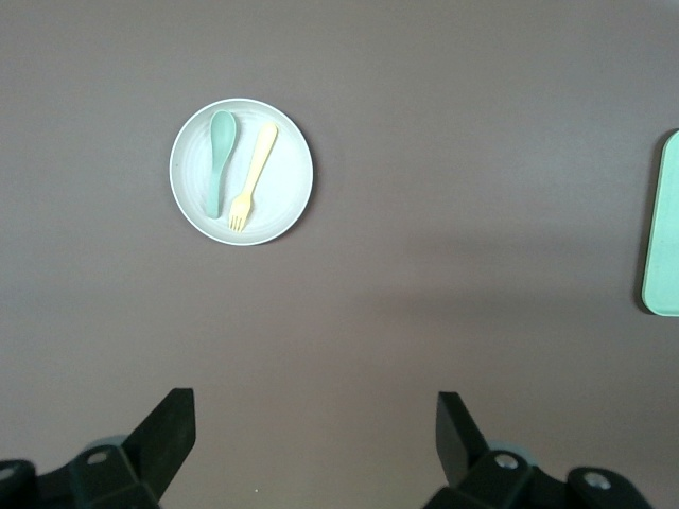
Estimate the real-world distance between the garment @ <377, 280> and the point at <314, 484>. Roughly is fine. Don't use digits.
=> not visible
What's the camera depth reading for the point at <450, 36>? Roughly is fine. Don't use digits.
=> twenty-two inches
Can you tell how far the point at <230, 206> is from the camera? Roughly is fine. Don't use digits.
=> twenty-three inches
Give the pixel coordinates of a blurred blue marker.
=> not in frame
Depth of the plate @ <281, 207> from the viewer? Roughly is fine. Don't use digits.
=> twenty-three inches
